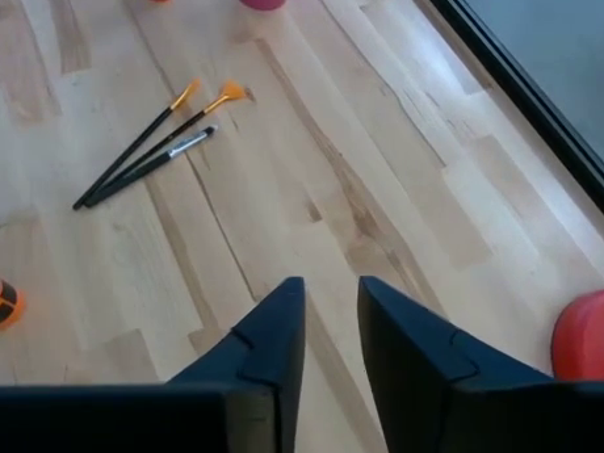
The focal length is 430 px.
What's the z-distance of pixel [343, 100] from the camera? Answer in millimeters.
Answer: 448
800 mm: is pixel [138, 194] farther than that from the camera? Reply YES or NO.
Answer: NO
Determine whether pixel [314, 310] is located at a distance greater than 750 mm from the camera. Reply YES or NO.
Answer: NO
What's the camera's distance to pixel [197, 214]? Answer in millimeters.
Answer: 370
